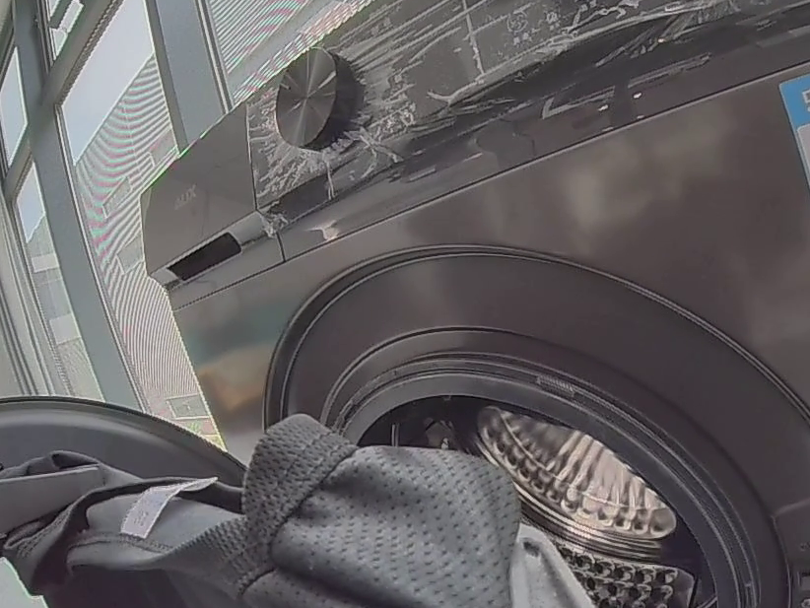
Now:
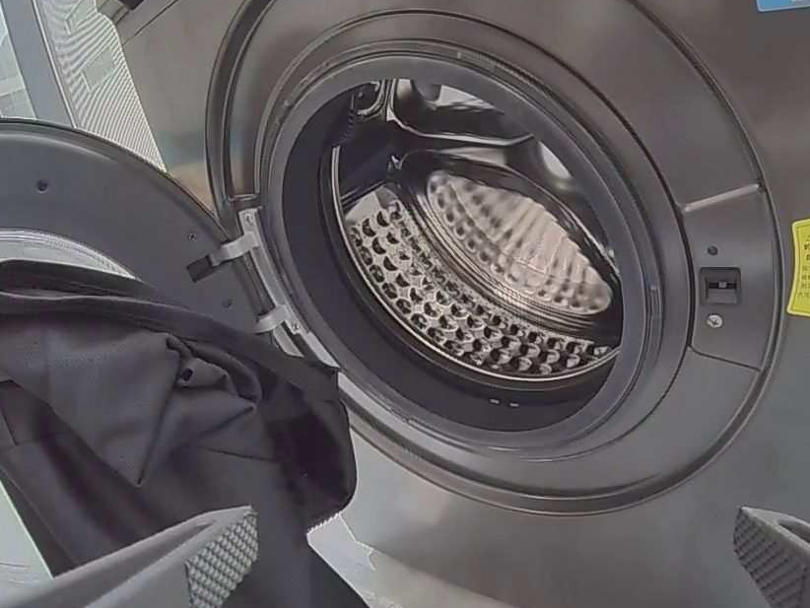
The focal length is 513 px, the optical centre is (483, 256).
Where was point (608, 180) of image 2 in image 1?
[694, 488]
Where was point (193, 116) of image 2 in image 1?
[251, 395]
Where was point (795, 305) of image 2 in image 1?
out of view
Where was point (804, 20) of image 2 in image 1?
out of view
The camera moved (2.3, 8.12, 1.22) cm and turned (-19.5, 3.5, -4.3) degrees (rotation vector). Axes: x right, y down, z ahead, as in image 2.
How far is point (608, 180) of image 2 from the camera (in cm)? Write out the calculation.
In image 1: (694, 488)
Lens distortion: too large to triangulate
Depth by eye ≈ 26.1 cm
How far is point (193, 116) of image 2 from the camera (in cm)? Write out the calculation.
In image 1: (251, 395)
Lens distortion: too large to triangulate
Depth by eye ≈ 39.7 cm
